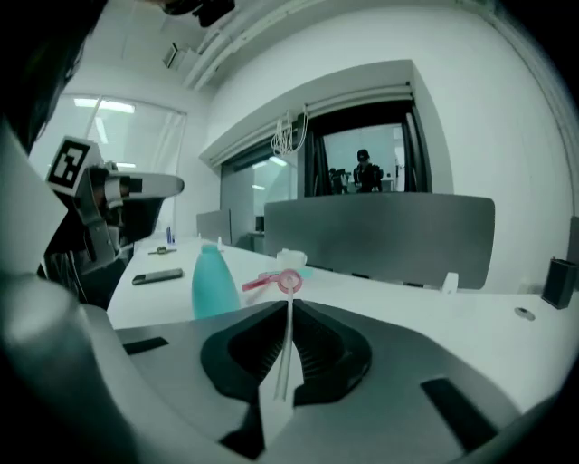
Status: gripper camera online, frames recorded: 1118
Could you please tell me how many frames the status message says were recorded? 1118 frames
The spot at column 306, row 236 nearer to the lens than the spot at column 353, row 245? no
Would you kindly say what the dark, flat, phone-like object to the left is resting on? It is resting on the white table.
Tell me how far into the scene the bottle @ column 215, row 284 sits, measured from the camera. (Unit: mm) 163 mm
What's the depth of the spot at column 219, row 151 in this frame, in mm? 1352 mm
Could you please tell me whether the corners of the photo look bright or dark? The corners are dark.
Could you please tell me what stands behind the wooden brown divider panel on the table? The divider panel on the table is actually plain grey rather than wooden brown, and behind it are a white wall and a window.
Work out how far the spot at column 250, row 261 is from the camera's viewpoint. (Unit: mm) 571 mm
